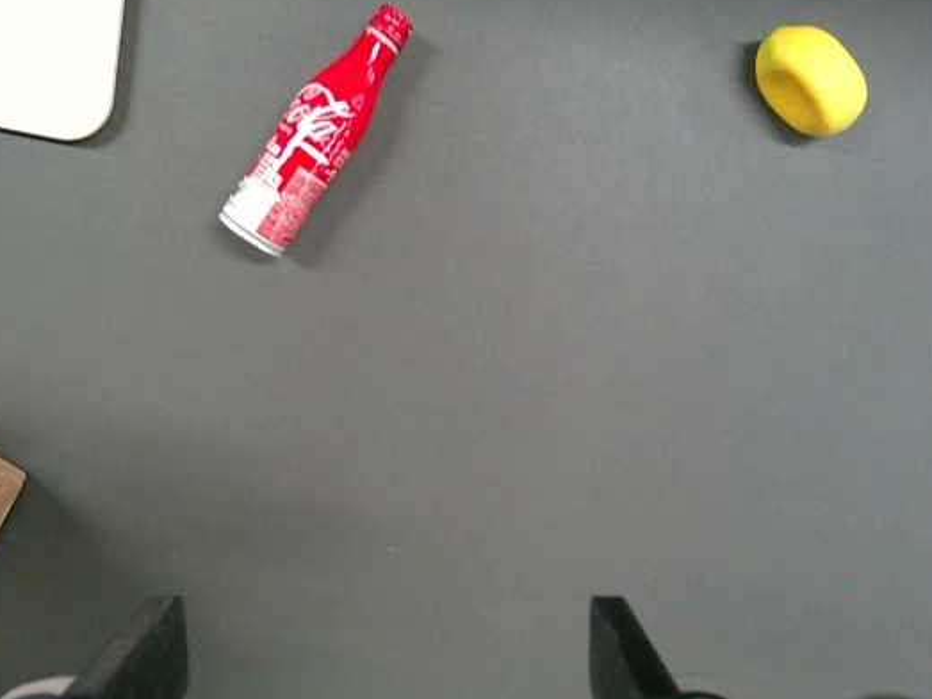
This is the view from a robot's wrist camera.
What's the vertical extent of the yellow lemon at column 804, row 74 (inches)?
Its top is 1.6 inches up.

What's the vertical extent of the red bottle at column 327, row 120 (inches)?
Its top is 1.8 inches up.

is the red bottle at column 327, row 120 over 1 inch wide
Yes

